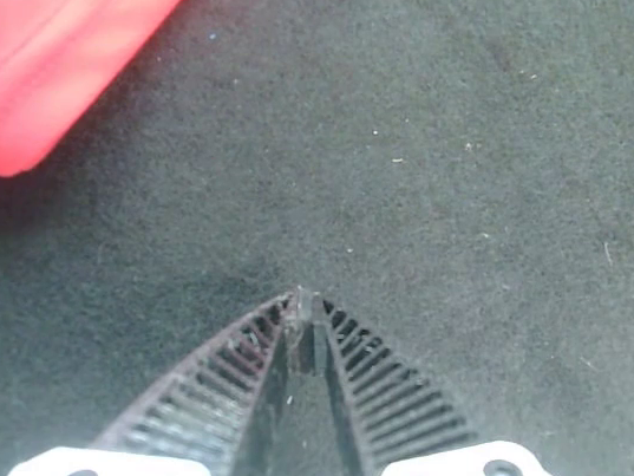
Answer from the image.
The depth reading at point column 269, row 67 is seventeen centimetres.
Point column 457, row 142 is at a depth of seventeen centimetres.
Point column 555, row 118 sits seventeen centimetres from the camera.
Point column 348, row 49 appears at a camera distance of seventeen centimetres.
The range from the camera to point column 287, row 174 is sixteen centimetres.
